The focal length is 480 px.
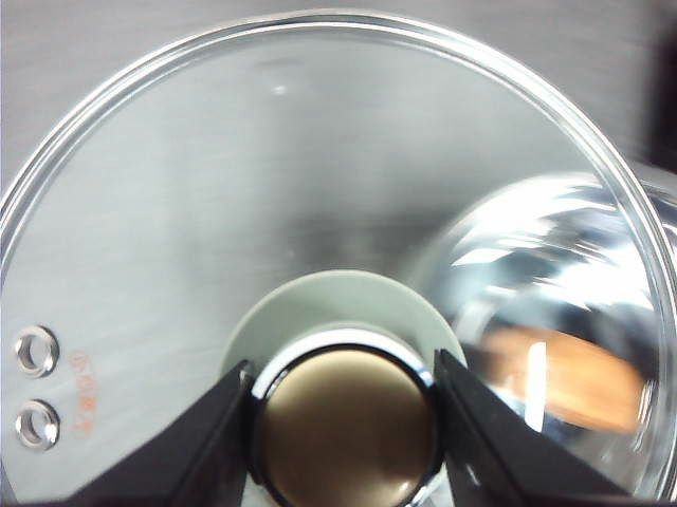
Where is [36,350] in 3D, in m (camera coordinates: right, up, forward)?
(-0.256, -0.079, 0.392)

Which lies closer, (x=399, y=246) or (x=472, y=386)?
(x=472, y=386)

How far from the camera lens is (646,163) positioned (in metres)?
0.441

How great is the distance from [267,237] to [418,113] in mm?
178

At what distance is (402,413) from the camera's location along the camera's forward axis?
0.306 ft

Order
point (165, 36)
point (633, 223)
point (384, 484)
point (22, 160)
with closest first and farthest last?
point (384, 484) < point (633, 223) < point (22, 160) < point (165, 36)

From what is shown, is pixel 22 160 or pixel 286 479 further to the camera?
pixel 22 160

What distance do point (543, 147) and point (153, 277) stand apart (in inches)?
14.25

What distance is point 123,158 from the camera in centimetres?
42.4

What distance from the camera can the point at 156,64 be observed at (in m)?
0.168

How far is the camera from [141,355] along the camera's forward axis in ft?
1.295

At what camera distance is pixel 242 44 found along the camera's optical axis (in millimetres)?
178

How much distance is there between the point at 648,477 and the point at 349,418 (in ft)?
0.464

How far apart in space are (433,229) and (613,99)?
0.213 metres

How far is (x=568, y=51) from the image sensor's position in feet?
1.503

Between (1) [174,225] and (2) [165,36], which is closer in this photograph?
(1) [174,225]

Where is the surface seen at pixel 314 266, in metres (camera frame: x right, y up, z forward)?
(-0.032, -0.012, 0.414)

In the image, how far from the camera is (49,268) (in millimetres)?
404

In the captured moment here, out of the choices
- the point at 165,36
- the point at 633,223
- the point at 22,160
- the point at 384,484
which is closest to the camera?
the point at 384,484

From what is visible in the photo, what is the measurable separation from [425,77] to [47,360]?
40.7cm

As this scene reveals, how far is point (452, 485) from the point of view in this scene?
0.092 meters

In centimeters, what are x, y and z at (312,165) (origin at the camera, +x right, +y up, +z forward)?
(-3.6, 7.9, 43.0)

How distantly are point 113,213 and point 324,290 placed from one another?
359 millimetres
